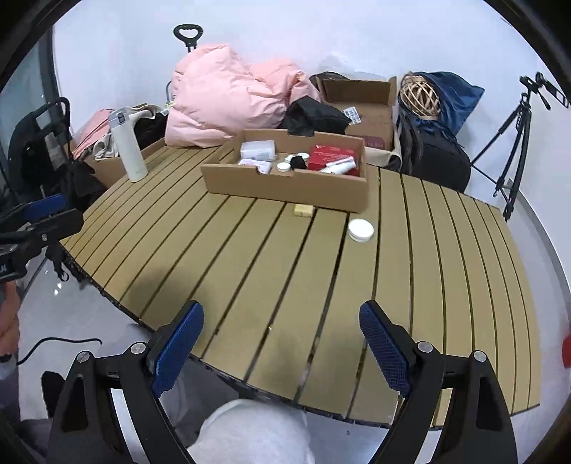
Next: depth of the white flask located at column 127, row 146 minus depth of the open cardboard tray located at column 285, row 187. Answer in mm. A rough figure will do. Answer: 70 millimeters
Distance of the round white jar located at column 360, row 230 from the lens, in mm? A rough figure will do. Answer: 324 millimeters
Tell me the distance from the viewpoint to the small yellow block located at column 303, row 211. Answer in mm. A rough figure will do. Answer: 366 millimeters
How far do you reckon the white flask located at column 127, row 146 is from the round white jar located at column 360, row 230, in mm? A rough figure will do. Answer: 600 millimeters
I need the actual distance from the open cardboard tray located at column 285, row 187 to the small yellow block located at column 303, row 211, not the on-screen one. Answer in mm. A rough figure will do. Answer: 52 millimeters
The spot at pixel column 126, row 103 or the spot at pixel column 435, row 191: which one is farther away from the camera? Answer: the spot at pixel column 126, row 103
